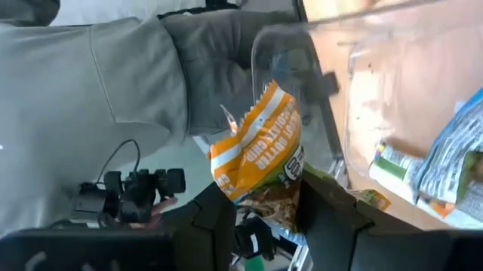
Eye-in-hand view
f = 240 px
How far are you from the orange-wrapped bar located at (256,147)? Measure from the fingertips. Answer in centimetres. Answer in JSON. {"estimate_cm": 3.8}
